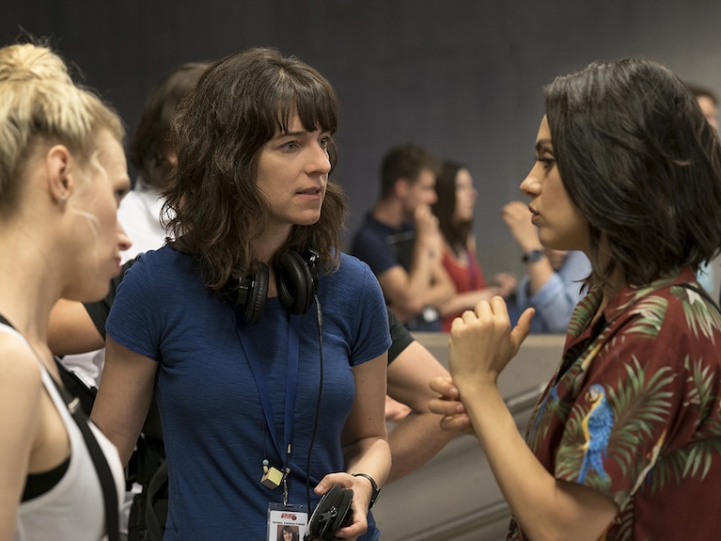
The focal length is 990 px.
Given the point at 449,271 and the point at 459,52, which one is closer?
the point at 449,271

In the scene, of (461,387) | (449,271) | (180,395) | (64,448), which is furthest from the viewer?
(449,271)

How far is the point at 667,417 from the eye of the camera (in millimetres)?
1258

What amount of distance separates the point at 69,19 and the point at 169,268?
6373 mm

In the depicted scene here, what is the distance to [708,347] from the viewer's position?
4.23ft

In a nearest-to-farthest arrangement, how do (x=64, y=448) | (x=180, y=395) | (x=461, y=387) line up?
1. (x=64, y=448)
2. (x=461, y=387)
3. (x=180, y=395)

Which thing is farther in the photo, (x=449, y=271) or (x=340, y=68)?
(x=340, y=68)

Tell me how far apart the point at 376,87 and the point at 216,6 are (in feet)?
4.59

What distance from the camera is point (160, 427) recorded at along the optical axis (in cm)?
209

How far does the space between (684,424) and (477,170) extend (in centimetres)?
649

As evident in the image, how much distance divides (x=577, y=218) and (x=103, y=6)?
6.97 meters

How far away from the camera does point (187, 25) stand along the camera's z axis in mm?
7771

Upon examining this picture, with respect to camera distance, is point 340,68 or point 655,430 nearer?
point 655,430

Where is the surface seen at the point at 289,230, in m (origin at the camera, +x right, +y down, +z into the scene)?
(-0.14, -0.08, 1.95)

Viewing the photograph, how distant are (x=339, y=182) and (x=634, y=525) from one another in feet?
21.8

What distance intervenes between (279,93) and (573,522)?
3.08 ft

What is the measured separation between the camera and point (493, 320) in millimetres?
1456

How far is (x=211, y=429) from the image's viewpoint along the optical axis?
1772mm

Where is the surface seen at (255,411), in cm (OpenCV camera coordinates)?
(-19, 25, 177)

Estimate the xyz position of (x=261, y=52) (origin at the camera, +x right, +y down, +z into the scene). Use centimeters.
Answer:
(-19, -41, 188)

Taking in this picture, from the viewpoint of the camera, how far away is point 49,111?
4.17ft

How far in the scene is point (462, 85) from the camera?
25.3 ft

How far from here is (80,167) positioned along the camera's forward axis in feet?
4.26
